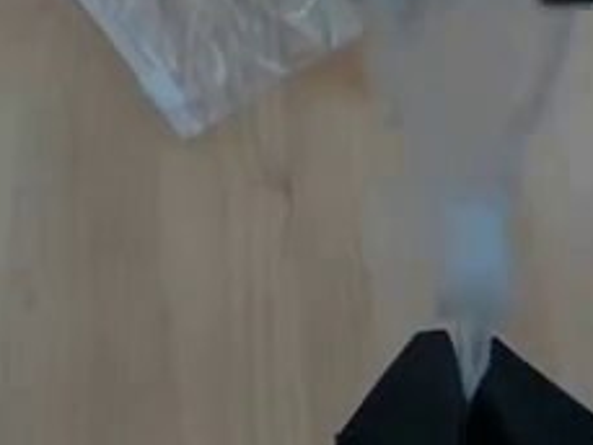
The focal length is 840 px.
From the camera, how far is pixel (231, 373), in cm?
25.3 centimetres from the camera.
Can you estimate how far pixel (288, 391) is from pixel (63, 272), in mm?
Close to 75 millimetres.
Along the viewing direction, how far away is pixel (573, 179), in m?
Depth: 0.315 metres.
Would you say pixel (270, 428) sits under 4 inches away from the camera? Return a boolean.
False
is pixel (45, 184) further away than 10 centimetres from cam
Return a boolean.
True
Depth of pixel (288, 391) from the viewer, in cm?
The camera is 25.5 centimetres from pixel (288, 391).
